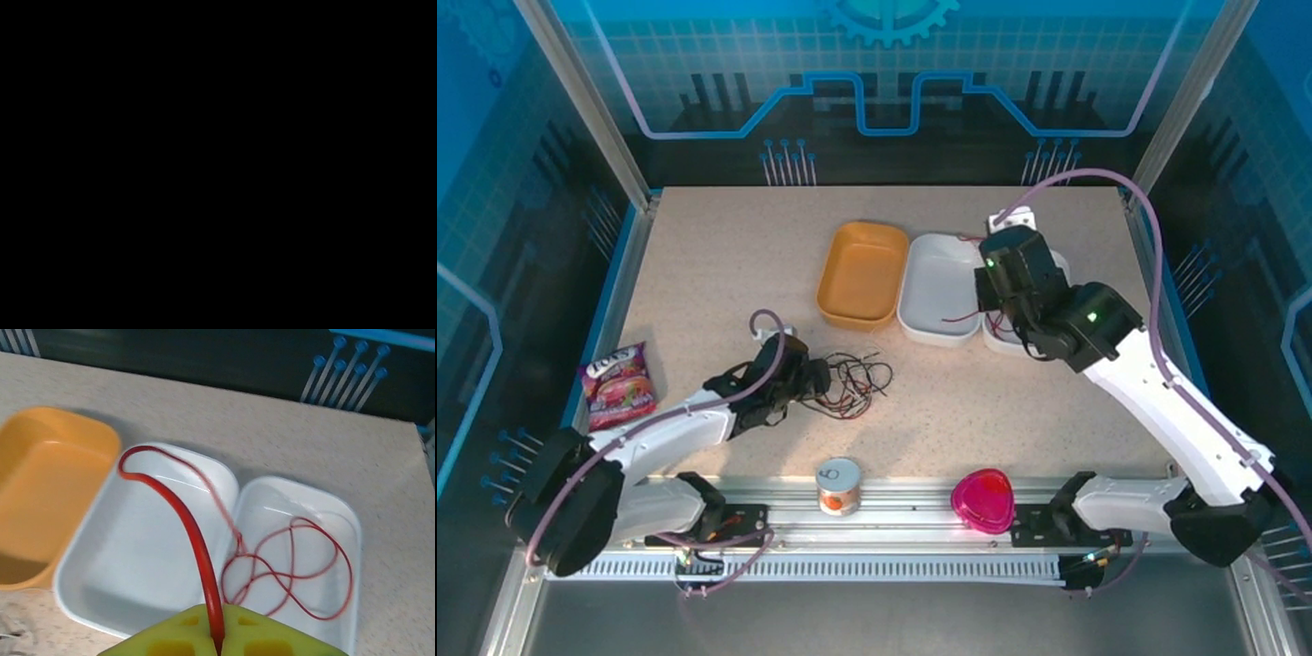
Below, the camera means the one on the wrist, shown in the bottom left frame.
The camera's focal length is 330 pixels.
farther item, the orange tray at (24, 500) vs the spot at pixel (168, 335):
spot at pixel (168, 335)
camera range gap the spot at pixel (3, 407) over the spot at pixel (164, 448) (centimetres):
7.7
estimated depth of the spot at pixel (28, 404) (centimetres):
53.6
distance the orange tray at (24, 500) to the spot at pixel (158, 389) (centimetres):
29.4
the spot at pixel (3, 407)–the spot at pixel (417, 506) distance (centimetres):
69.4
viewer distance to the spot at pixel (128, 545) (centimetres):
43.0
direct distance the spot at pixel (164, 448)–the spot at pixel (128, 545) (centimetres):
13.9
the spot at pixel (417, 506) depth from viewpoint (centimetres):
53.2
